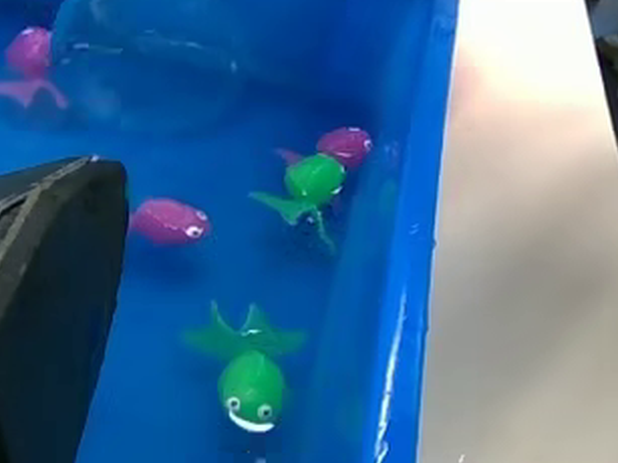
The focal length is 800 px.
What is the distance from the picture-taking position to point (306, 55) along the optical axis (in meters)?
0.296

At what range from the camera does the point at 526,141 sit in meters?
0.369

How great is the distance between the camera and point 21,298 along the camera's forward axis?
2.53 inches

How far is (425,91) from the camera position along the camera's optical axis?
0.718 feet

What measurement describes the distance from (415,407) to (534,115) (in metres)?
0.276

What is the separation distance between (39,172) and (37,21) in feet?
0.816

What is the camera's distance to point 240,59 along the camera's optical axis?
0.302 m

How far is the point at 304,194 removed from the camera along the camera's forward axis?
264 millimetres

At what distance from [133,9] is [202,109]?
0.155 ft

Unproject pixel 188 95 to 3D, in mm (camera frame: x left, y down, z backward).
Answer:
(45, -50, -295)

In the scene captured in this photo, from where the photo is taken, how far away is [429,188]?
0.616ft

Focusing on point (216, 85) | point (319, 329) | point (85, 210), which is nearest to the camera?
point (85, 210)

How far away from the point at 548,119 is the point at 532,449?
20.4 cm

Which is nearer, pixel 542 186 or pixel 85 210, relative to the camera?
pixel 85 210

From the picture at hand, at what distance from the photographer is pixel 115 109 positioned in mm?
282

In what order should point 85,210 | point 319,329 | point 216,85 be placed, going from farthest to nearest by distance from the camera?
point 216,85, point 319,329, point 85,210

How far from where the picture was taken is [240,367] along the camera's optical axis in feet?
0.663

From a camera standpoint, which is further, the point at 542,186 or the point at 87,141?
the point at 542,186

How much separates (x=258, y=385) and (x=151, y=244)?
6.0 cm

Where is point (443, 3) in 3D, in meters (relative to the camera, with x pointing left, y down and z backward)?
(-0.046, -0.078, -0.266)

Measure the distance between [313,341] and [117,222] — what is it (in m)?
0.128

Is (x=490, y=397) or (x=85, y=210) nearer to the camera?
(x=85, y=210)

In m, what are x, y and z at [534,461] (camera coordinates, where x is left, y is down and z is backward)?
(-0.066, 0.068, -0.230)
